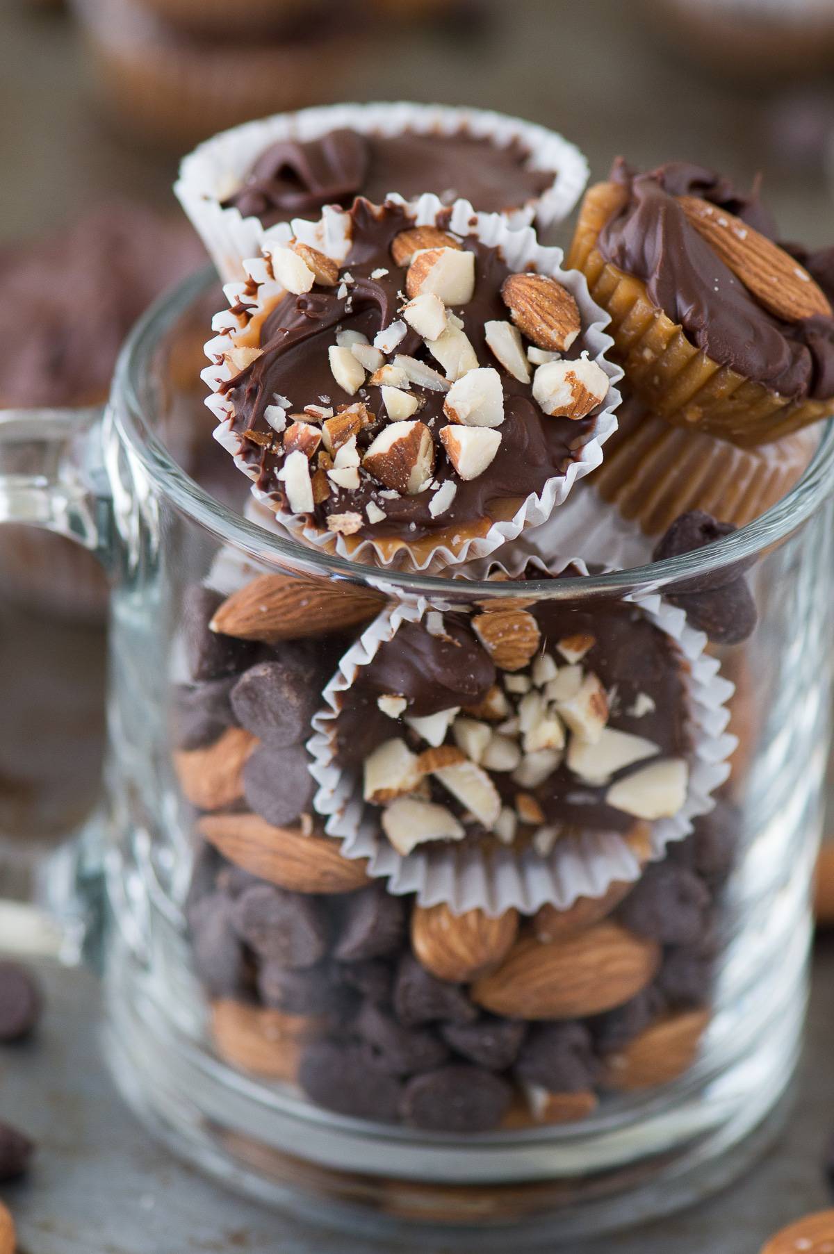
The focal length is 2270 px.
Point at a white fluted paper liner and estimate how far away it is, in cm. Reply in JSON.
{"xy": [503, 864], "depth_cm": 25.7}
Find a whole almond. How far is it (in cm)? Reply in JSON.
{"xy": [568, 973], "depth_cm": 26.1}
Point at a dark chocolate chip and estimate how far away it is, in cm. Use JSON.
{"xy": [455, 1100], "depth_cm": 26.7}
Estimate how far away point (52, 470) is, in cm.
27.3
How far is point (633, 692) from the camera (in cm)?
24.8
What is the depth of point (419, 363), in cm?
24.1
